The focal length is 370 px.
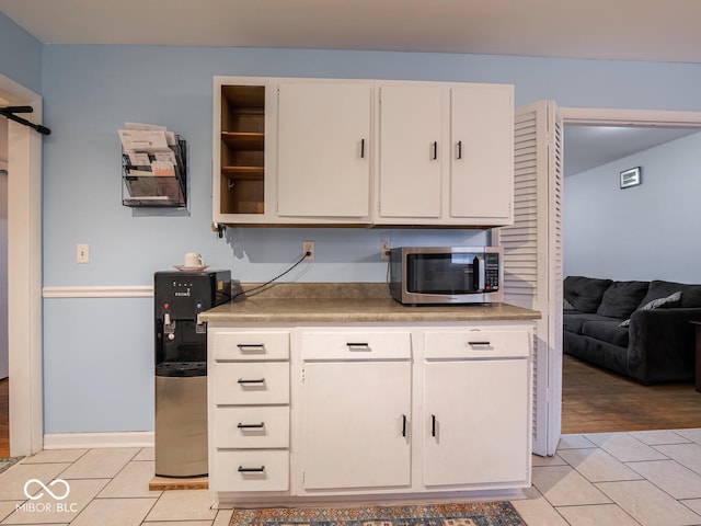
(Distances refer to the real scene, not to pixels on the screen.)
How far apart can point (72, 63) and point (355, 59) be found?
5.54 ft

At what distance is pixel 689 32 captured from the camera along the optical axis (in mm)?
2047

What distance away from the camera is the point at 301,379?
1618 mm

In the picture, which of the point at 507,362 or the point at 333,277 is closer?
the point at 507,362

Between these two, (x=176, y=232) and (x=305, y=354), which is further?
(x=176, y=232)

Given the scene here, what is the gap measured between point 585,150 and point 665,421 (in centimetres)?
318

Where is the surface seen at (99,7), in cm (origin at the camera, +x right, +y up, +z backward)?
(-129, 131, -188)

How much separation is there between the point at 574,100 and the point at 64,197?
3191 mm

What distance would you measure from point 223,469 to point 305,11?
89.0 inches

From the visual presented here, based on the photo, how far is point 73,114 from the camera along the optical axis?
2188mm

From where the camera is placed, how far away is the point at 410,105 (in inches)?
74.8

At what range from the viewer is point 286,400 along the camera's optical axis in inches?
63.7

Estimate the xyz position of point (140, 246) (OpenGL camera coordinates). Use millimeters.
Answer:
(-1269, 103, -2213)

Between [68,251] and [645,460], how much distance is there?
3561 mm

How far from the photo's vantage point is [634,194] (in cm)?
457

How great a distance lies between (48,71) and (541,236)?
9.97 feet

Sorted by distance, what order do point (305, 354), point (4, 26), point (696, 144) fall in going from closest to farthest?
point (305, 354)
point (4, 26)
point (696, 144)

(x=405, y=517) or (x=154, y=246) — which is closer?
(x=405, y=517)

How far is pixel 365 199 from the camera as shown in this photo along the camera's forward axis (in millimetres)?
1902

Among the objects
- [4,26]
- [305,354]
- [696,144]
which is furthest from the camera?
[696,144]

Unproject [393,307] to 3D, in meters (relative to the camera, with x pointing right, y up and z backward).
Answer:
(0.22, -0.22, -1.84)

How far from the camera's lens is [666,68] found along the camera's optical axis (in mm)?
2348

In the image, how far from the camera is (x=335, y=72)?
224cm
